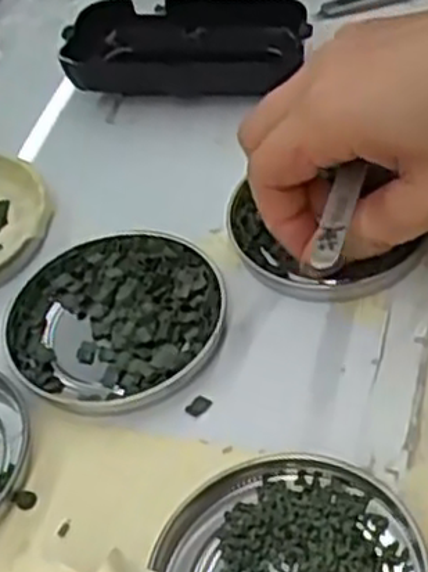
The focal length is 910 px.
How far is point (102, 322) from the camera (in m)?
0.327
